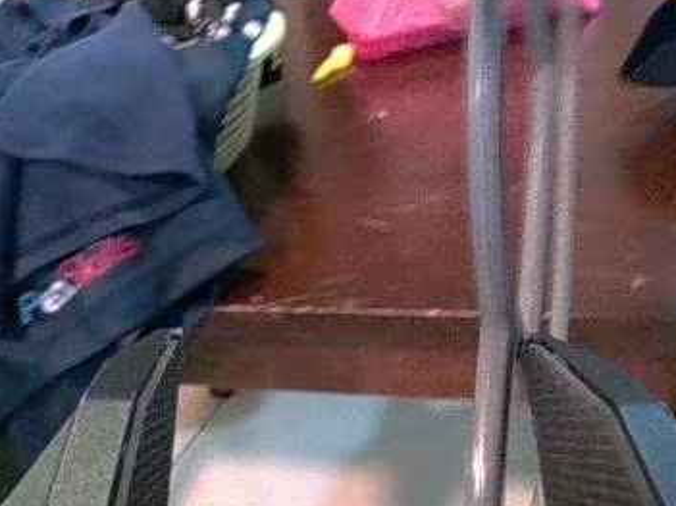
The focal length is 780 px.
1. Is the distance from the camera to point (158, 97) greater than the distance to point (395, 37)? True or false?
false
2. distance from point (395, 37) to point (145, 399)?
approximately 625 mm
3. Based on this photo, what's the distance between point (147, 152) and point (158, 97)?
approximately 30 mm
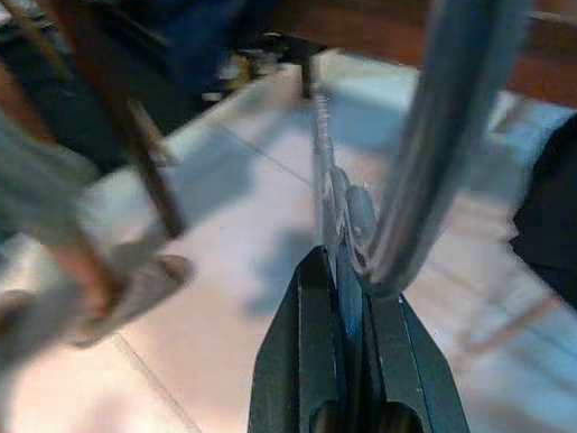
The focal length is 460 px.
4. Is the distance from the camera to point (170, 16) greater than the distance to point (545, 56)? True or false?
true
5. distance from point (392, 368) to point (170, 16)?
approximately 408 mm
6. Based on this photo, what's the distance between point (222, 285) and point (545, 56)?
approximately 717 mm
